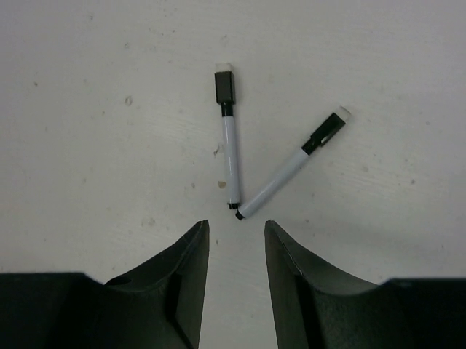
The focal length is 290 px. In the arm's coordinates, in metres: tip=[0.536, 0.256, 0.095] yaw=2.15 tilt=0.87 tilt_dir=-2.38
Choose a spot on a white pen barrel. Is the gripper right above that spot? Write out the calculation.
White pen barrel: at (295, 163)
Spot straight below the gripper: (256, 199)
Error right in the image ≈ 0.028 m
Error up in the image ≈ 0.027 m
Image right, in the arm's axes = (cos(yaw), sin(yaw)) = (cos(2.15), sin(2.15)) = (-0.547, 0.837)
Image up, in the arm's axes = (-sin(yaw), cos(yaw)) = (-0.837, -0.547)
Move = error right × image right + error up × image up = 0.028 × (-0.547, 0.837) + 0.027 × (-0.837, -0.547) = (-0.038, 0.009) m
Goal = tip + move = (0.536, 0.256) + (-0.038, 0.009) = (0.498, 0.265) m
Distance to move = √((-0.038)² + 0.009²) = 0.039 m
Lined up (within 0.02 m)? 0.039 ≥ 0.02, so no
